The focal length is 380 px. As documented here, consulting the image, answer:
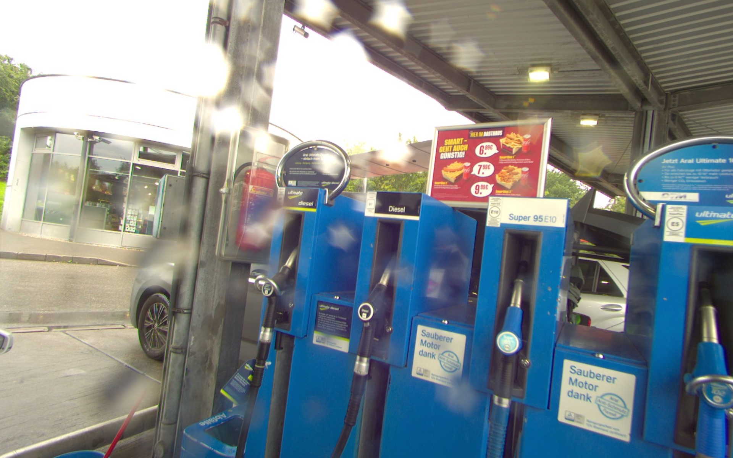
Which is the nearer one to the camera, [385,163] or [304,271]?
[304,271]

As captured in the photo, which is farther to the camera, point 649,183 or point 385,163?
point 385,163

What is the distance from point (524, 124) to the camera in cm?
118

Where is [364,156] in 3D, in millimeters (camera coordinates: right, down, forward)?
(-120, -2942, 13968)

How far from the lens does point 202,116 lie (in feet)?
6.93

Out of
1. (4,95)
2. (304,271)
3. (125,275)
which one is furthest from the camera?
(4,95)

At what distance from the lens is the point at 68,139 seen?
1440 centimetres

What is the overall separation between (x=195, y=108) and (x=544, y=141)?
189 centimetres

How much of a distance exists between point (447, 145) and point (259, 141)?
1056 millimetres

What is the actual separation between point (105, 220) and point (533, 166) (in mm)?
15840

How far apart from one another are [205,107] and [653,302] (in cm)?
218

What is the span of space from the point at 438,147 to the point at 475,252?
48 centimetres

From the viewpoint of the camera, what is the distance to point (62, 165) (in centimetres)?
1602

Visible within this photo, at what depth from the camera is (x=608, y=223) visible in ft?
6.91

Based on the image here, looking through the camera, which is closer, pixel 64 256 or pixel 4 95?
pixel 64 256

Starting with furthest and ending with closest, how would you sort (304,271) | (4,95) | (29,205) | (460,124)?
(4,95) > (29,205) > (304,271) > (460,124)

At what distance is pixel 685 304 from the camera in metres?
1.10

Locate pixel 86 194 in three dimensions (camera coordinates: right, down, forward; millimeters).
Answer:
(-9795, -1484, 13121)

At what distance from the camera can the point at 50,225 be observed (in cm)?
1314

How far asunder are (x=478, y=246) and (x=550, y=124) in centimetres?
58

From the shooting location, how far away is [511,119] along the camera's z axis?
135 centimetres

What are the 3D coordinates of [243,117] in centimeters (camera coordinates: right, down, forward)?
(-67, -63, 203)

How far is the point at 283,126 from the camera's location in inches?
74.9
